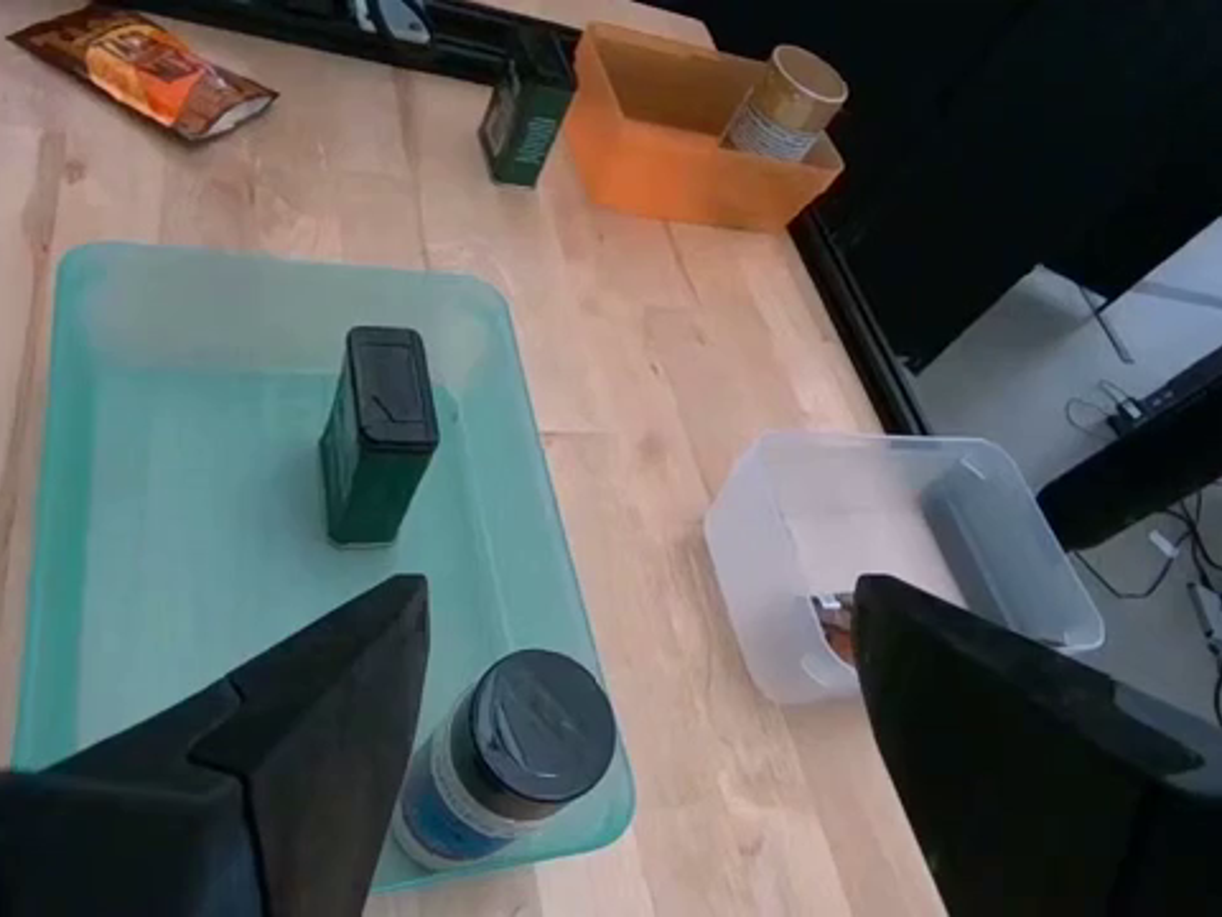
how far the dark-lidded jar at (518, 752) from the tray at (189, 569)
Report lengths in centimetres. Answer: 18.1 cm.
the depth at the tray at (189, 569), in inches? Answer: 13.2 in.
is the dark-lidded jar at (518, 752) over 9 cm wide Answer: No.
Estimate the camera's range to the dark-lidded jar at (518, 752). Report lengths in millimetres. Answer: 225 mm.
